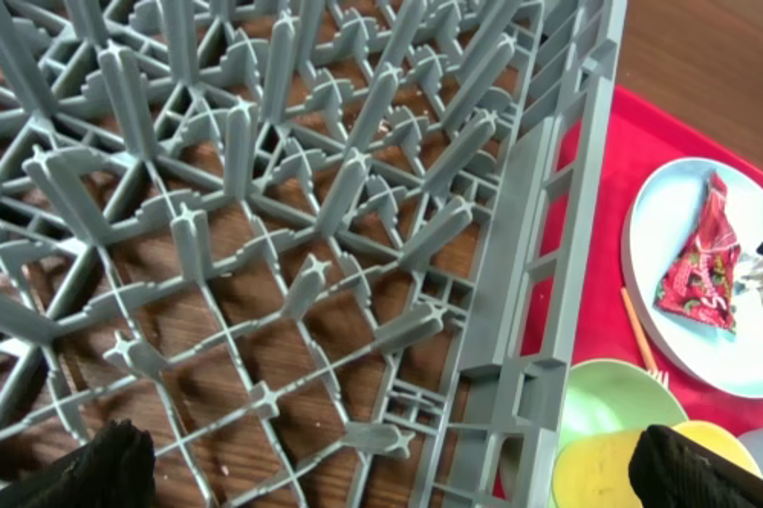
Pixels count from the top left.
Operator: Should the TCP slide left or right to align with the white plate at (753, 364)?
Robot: Right
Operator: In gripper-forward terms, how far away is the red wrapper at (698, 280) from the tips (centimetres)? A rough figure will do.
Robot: Roughly 25 centimetres
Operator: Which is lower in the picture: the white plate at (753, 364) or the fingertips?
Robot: The fingertips
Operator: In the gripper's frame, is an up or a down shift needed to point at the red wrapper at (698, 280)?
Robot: Down
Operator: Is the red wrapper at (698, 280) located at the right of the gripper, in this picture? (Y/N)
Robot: Y
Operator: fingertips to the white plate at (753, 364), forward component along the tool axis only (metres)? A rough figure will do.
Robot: Roughly 0.23 metres
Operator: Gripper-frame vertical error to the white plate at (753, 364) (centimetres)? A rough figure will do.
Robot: Down by 15 centimetres
